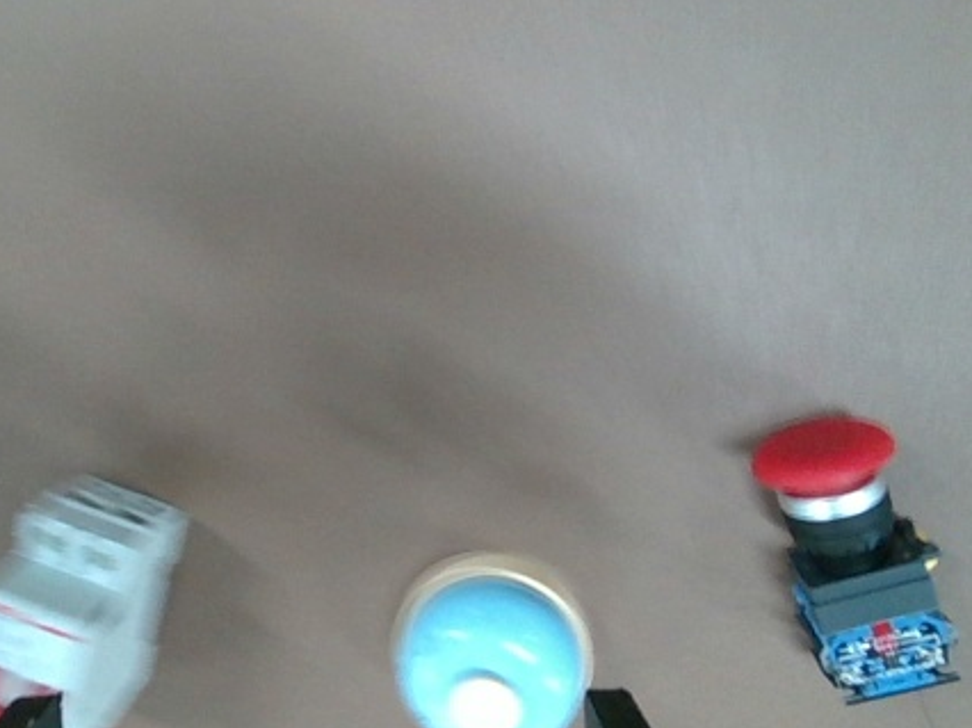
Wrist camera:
Operator: To swap the glossy light-blue dome-shaped bell near 491,637 and the white breaker-like block near 60,619, which way should someone at the camera slide the glossy light-blue dome-shaped bell near 491,637, right or left?
Robot: left
Operator: If the gripper were directly over the white breaker-like block near 60,619 but should be over the glossy light-blue dome-shaped bell near 491,637, which way should it shift to correct the error, right or left?
Robot: right
